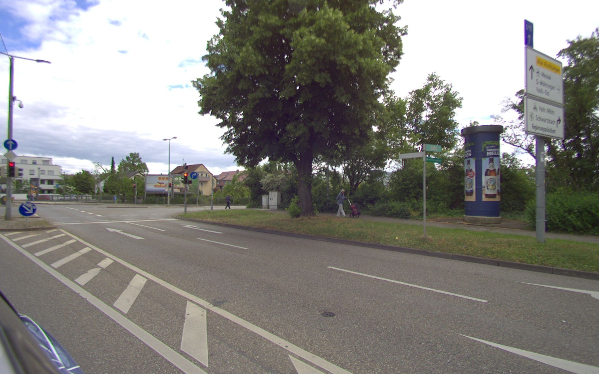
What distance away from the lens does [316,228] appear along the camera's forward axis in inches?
463

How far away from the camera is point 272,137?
14.9 meters

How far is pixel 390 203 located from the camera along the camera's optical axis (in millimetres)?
17431

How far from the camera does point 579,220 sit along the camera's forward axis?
409 inches

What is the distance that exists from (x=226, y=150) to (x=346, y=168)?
11.3 m

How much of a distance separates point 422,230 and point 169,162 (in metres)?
34.9

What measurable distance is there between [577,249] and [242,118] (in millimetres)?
13364

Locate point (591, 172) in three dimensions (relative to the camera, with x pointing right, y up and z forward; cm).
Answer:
(1389, 62, 1455)

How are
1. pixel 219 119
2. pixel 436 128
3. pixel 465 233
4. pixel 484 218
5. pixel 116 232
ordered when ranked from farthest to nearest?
1. pixel 436 128
2. pixel 219 119
3. pixel 484 218
4. pixel 116 232
5. pixel 465 233

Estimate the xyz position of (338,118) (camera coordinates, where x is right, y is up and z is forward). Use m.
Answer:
(2.07, 3.07, 14.67)

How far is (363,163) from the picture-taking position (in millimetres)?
22086

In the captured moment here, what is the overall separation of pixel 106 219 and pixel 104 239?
8.52 metres

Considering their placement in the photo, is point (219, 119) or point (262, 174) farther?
point (262, 174)

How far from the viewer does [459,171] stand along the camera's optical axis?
17.5 metres

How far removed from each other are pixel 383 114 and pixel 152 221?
1257 centimetres

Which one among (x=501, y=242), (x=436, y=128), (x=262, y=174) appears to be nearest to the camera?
(x=501, y=242)

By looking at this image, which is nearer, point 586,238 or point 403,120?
point 586,238

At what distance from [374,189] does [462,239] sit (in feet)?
36.9

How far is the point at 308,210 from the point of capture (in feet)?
49.4

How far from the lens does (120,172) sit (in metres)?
50.1

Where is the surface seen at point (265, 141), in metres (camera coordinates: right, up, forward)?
(-1.42, 2.08, 15.04)

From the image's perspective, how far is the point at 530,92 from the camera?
7.55m

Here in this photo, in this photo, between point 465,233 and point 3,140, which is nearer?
point 465,233
